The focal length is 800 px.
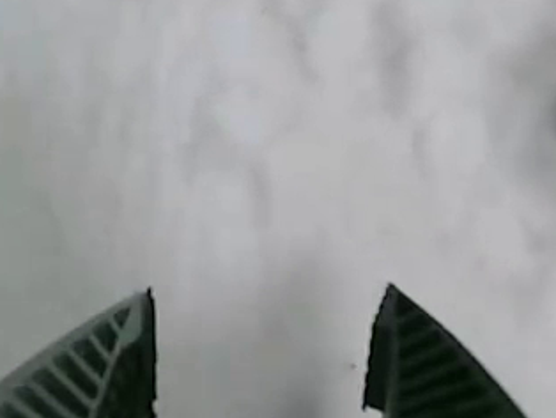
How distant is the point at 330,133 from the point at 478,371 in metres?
0.064

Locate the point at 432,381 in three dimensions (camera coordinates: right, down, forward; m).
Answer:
(0.020, 0.023, 0.108)

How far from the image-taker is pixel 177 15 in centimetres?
17.7

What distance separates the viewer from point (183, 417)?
157mm

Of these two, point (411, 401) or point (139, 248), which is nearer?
point (411, 401)

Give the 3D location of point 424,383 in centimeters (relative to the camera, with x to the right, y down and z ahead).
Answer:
(1.9, 2.3, 10.8)

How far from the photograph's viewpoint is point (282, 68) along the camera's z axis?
16.7 centimetres

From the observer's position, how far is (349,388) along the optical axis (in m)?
0.149

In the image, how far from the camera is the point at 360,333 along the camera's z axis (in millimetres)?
151

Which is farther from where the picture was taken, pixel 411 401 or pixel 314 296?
pixel 314 296

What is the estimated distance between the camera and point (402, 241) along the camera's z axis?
15.2cm

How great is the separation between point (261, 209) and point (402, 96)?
0.035 m

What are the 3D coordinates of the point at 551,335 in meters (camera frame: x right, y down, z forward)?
(0.046, 0.021, 0.142)

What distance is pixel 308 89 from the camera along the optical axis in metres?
0.164

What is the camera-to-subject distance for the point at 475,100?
154 millimetres

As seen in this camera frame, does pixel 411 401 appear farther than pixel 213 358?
No

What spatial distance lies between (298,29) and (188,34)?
25 millimetres

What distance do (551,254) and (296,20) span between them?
0.068 m

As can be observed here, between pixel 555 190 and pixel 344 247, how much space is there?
3.8 cm

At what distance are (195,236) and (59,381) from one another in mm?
64

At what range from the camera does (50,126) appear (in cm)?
18.0
